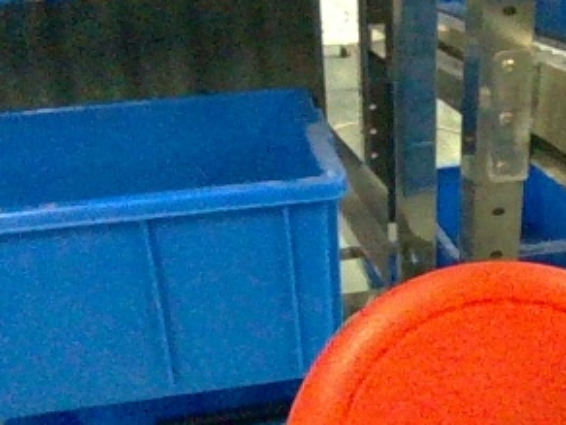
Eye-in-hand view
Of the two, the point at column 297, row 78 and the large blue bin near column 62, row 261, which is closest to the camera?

large blue bin near column 62, row 261

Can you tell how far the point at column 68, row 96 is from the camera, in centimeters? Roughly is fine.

87

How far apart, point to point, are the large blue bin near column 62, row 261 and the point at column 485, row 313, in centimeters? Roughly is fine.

52

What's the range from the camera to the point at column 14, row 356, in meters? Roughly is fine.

0.58

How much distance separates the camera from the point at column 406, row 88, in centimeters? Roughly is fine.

63

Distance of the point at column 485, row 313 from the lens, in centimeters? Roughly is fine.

7

